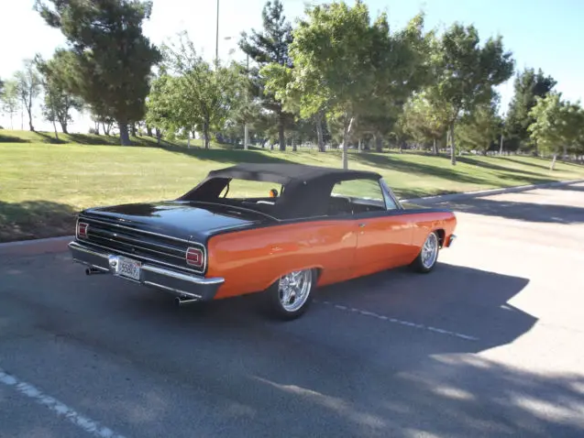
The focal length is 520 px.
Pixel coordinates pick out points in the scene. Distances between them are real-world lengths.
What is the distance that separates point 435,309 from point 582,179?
1381 inches

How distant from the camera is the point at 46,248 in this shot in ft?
23.9

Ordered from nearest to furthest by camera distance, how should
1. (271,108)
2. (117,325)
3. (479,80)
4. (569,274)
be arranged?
(117,325) < (569,274) < (479,80) < (271,108)

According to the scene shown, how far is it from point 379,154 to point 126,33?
1947cm

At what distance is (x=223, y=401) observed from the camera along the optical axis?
3186mm

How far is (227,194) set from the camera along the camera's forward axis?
582 centimetres

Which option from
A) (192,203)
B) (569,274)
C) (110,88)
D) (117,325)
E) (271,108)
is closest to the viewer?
(117,325)

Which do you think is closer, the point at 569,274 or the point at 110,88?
the point at 569,274

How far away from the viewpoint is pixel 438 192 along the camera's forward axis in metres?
18.9

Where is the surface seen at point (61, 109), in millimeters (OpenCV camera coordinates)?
(-31621, -15054, 71154)

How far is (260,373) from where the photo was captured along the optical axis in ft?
11.9

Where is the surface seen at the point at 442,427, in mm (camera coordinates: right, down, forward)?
(887, 1230, 3052)

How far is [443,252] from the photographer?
27.9 ft

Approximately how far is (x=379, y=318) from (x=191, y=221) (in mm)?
2023

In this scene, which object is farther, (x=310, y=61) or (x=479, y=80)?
(x=479, y=80)

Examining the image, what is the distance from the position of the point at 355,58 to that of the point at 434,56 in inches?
527

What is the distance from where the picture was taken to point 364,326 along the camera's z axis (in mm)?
4726

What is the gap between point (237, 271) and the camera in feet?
13.5

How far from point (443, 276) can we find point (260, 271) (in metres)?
3.46

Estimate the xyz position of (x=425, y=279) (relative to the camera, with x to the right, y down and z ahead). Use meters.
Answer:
(1.70, 0.77, 6.57)

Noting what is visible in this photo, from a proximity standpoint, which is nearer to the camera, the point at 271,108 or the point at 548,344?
the point at 548,344

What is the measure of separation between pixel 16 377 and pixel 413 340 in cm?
303

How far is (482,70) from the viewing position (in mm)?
29272
